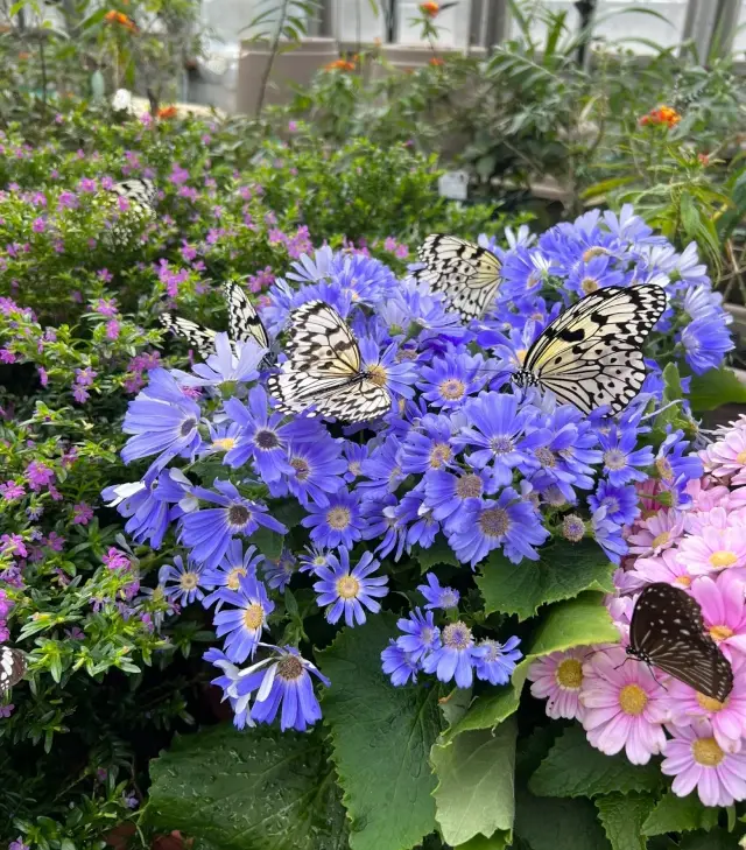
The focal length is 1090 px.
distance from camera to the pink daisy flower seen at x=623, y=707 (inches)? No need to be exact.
Roughly 16 inches from the viewpoint.
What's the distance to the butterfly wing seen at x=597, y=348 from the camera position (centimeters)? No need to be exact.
About 45 centimeters from the camera.
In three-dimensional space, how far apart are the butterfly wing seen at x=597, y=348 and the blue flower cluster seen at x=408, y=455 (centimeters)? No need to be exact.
My estimate is 10 centimeters.
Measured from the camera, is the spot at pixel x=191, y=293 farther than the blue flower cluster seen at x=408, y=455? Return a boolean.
True
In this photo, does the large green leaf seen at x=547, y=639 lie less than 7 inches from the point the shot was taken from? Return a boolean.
False
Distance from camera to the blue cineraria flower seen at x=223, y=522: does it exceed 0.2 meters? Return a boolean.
True
